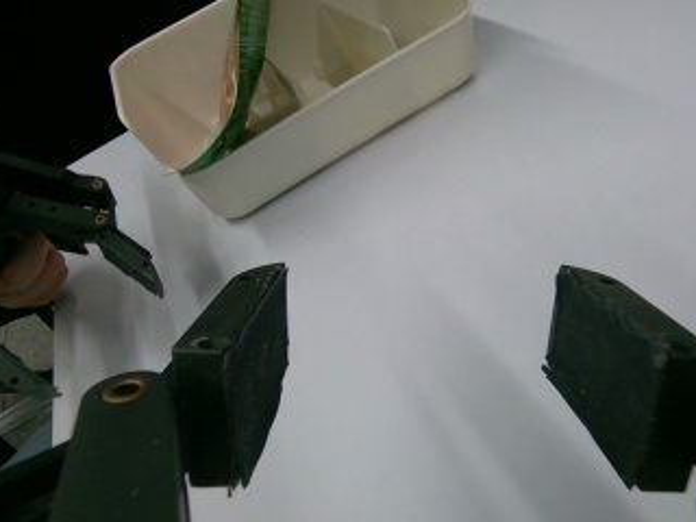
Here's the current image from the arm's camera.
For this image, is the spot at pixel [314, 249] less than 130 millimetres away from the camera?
No.

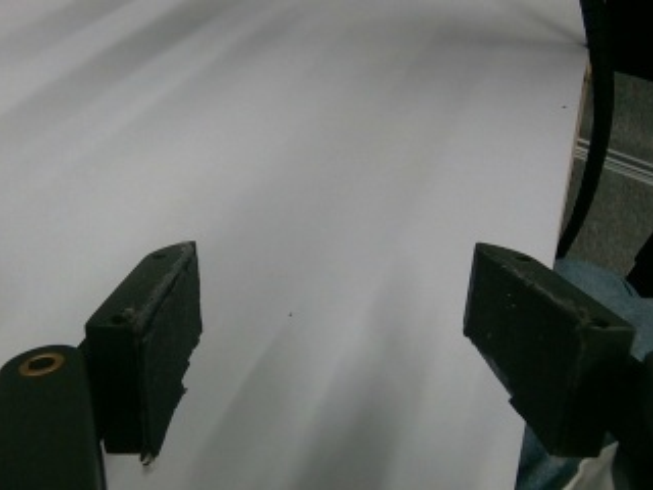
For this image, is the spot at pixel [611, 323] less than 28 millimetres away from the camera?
No.

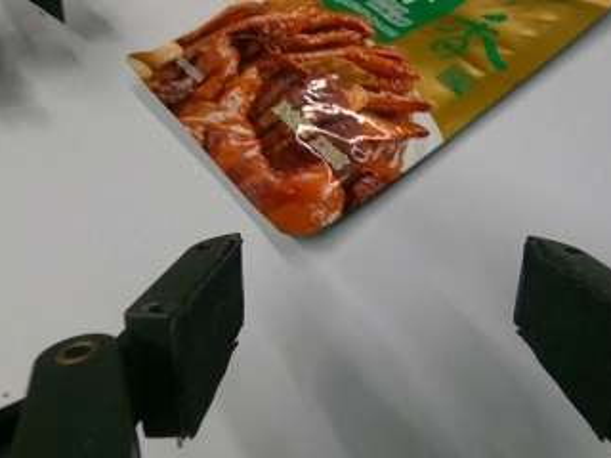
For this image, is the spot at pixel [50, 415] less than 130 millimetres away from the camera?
Yes.

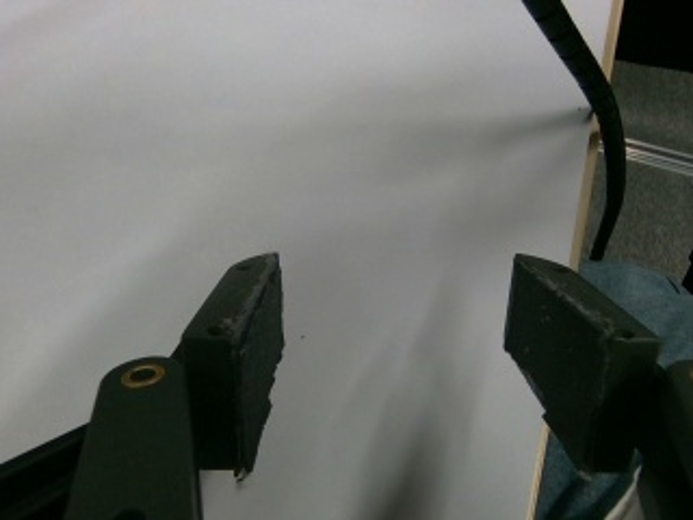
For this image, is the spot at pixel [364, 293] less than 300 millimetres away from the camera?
Yes.

